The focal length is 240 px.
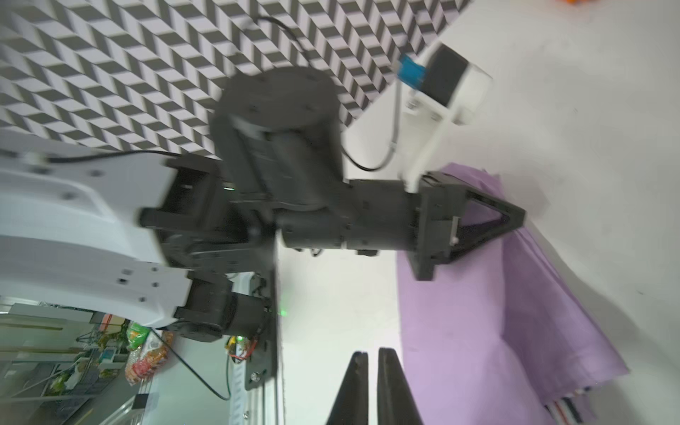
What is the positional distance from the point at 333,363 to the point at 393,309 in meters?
0.104

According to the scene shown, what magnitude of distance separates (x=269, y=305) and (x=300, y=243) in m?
0.271

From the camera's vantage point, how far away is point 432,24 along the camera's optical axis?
415 mm

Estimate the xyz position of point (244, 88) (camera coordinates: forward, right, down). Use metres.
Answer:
(0.121, -0.052, -0.061)

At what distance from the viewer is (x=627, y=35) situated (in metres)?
0.223

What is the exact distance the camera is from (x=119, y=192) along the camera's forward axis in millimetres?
146

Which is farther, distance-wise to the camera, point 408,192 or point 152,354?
point 152,354

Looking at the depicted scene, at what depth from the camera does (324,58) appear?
422 mm

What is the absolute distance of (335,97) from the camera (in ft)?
0.398

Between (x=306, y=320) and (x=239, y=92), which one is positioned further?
(x=306, y=320)

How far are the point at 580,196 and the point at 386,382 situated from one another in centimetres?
23.3

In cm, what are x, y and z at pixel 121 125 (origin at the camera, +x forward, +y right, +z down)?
(40.4, -38.4, -14.7)

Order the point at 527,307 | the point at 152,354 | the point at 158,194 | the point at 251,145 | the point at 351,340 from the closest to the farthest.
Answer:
1. the point at 251,145
2. the point at 158,194
3. the point at 527,307
4. the point at 351,340
5. the point at 152,354

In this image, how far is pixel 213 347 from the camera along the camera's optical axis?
1.615ft

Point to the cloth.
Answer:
[460, 312]

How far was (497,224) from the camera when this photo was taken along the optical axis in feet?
0.640

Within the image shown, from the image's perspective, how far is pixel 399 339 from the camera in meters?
0.255

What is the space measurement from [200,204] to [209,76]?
34.0 centimetres
